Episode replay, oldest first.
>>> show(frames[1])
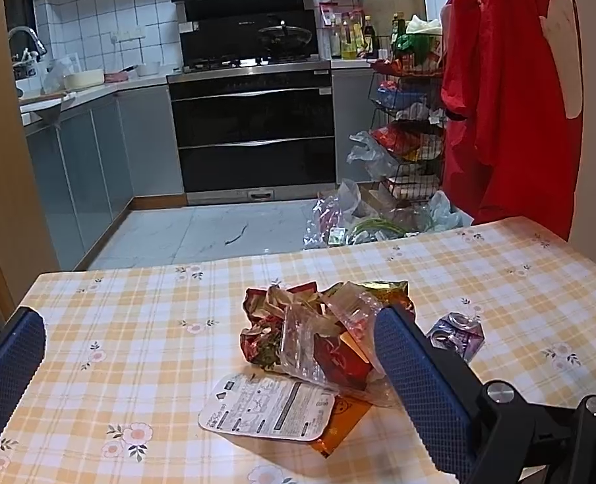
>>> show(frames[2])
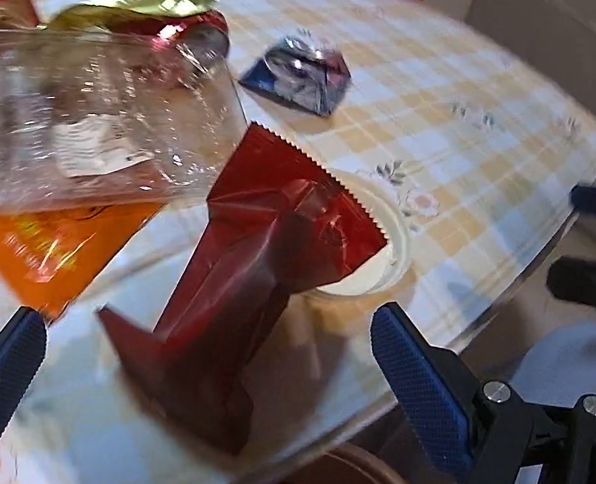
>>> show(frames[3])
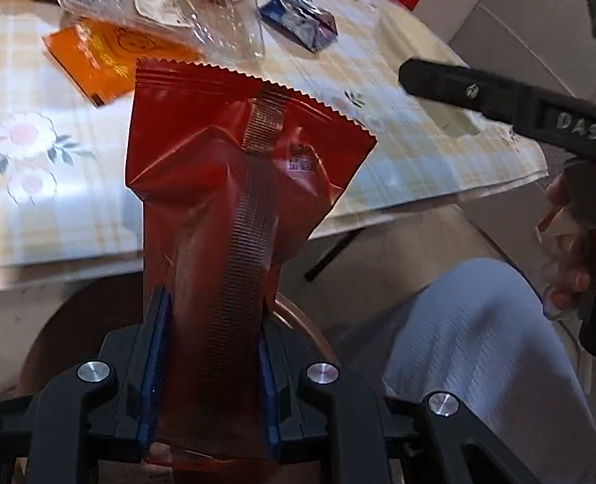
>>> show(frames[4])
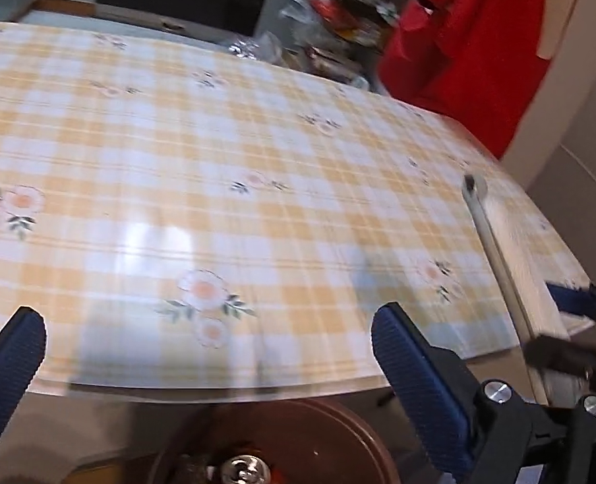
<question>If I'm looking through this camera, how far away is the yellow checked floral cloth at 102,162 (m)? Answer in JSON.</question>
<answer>{"value_m": 0.4}</answer>
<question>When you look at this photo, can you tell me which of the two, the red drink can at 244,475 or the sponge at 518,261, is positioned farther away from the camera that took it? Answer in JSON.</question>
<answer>{"value": "red drink can"}</answer>
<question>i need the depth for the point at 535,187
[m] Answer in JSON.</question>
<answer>{"value_m": 1.2}</answer>
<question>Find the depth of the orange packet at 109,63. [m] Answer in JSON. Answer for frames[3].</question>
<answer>{"value_m": 0.2}</answer>
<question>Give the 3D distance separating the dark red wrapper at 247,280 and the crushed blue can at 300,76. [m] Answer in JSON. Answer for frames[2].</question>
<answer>{"value_m": 0.2}</answer>
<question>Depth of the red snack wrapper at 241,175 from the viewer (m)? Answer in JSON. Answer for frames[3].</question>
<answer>{"value_m": 0.1}</answer>
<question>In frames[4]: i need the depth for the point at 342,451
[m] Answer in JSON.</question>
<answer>{"value_m": 0.4}</answer>
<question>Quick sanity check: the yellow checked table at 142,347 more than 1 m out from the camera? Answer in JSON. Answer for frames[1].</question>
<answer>{"value": false}</answer>
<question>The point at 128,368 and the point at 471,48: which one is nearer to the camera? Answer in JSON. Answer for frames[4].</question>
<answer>{"value": "point at 128,368"}</answer>
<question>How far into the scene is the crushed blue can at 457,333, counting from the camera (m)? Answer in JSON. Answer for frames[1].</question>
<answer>{"value_m": 0.6}</answer>
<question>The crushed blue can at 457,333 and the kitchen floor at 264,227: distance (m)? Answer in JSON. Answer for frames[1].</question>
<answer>{"value_m": 1.6}</answer>
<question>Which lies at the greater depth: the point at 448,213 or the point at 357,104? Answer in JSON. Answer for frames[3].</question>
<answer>{"value": "point at 448,213"}</answer>
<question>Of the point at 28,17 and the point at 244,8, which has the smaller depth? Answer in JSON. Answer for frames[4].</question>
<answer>{"value": "point at 28,17"}</answer>
